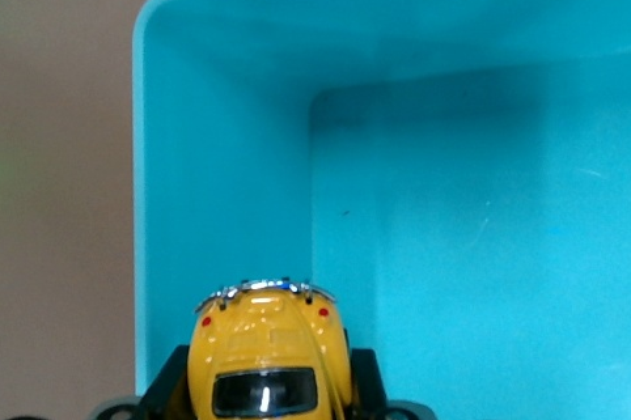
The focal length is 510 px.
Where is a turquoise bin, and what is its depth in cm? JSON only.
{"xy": [452, 114], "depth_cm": 21.3}
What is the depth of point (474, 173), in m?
0.208
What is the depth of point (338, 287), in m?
0.234
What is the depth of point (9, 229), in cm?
34.5
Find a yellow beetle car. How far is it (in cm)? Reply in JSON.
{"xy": [269, 353], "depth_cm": 13.0}
